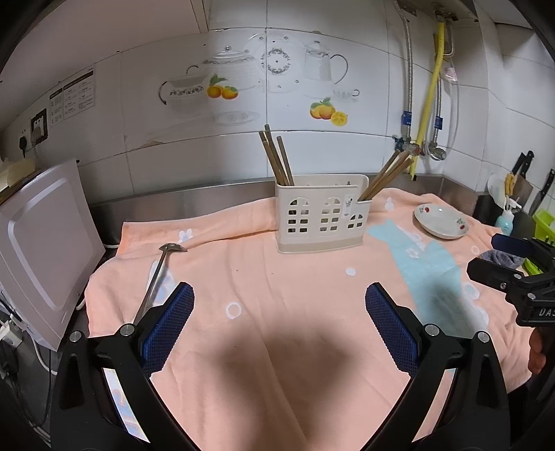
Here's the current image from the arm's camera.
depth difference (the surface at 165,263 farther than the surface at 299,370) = 5.9 inches.
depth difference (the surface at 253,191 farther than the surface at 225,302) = 6.2 inches.
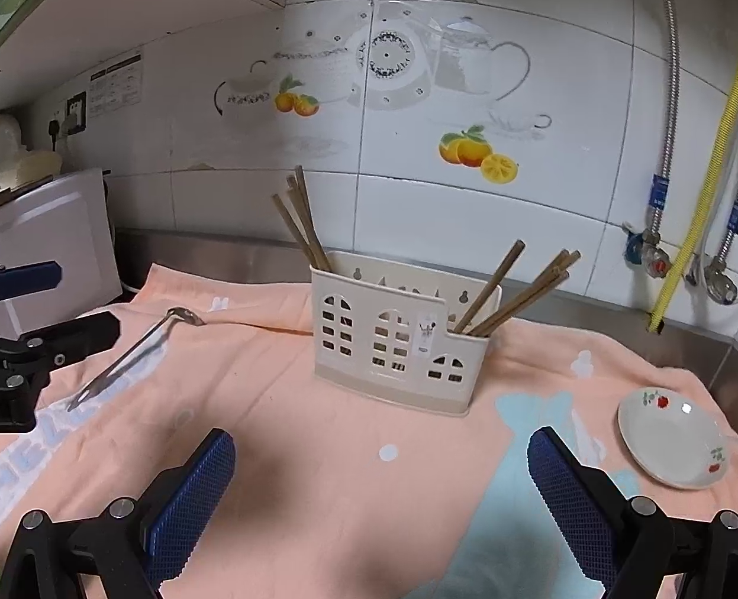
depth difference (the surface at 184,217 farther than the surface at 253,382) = 5.5 inches.
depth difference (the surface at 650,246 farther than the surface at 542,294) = 2.9 inches.
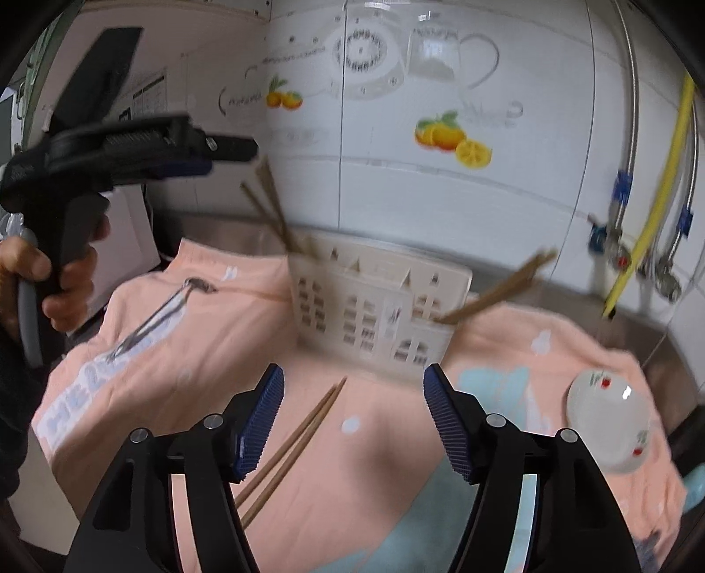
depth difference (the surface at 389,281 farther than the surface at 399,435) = 1.8 inches.
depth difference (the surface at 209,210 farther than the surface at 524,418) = 8.2 inches.
